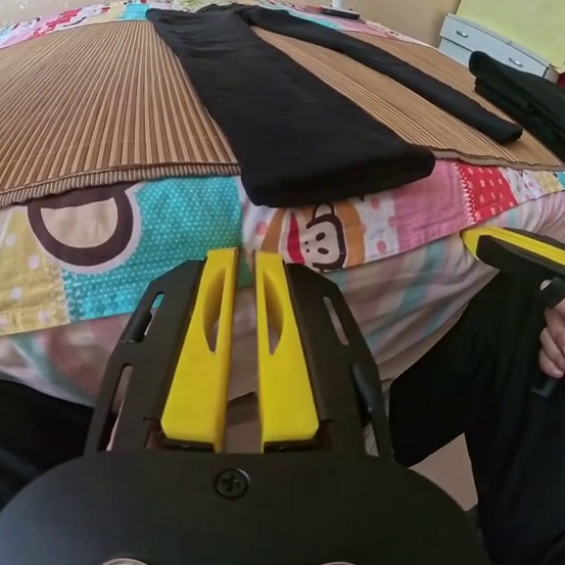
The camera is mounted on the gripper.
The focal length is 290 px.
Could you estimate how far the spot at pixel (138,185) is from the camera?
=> 16.9 cm
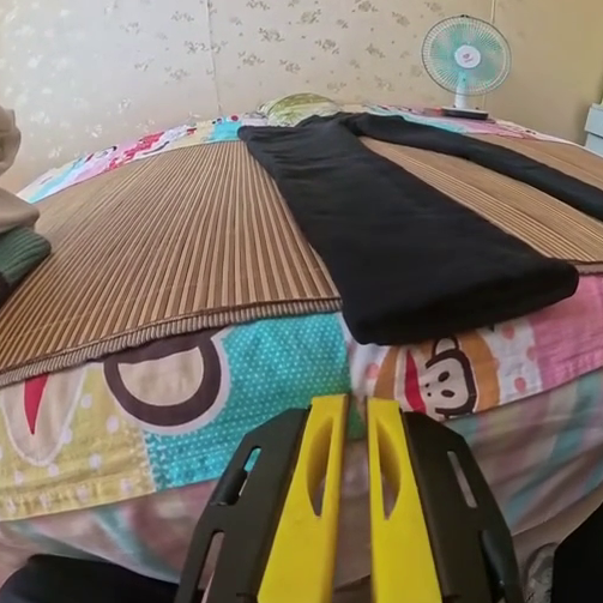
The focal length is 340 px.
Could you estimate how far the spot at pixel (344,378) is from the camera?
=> 18.6 cm
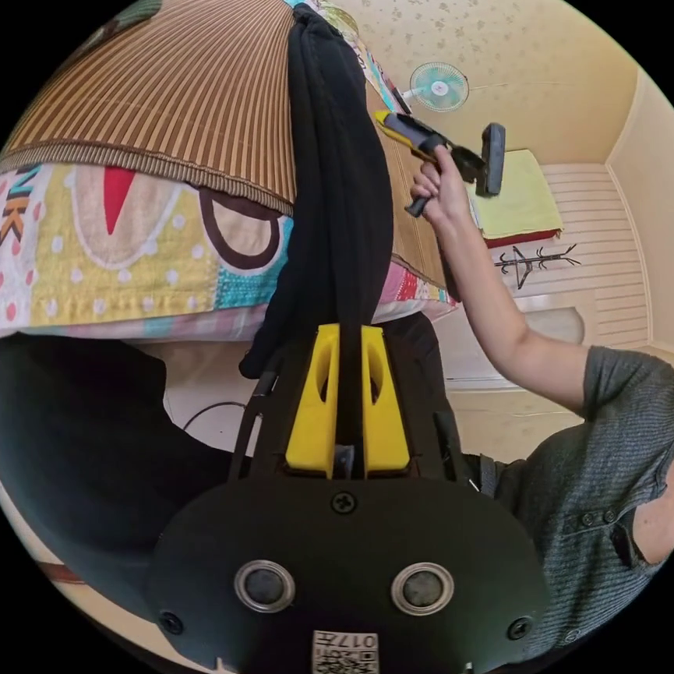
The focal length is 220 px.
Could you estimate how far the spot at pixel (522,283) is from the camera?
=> 189.5 cm
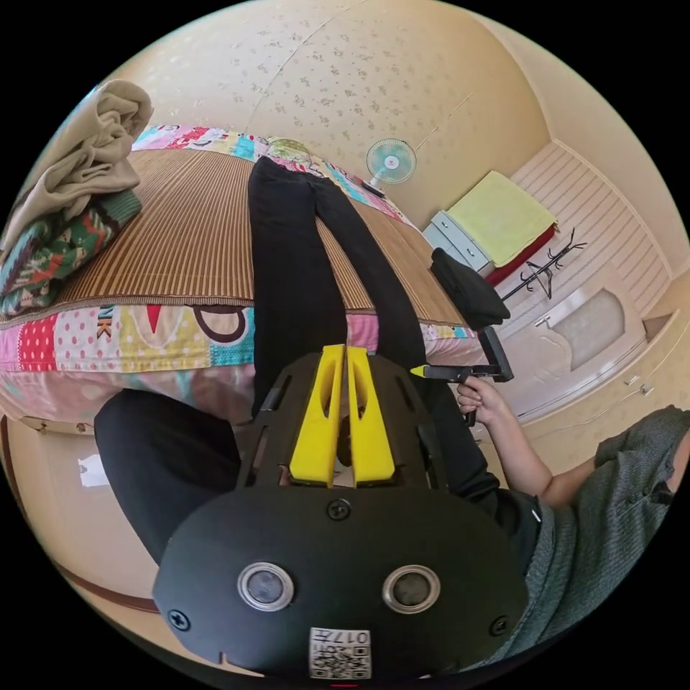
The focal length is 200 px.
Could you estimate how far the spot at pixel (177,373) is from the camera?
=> 22.2 cm
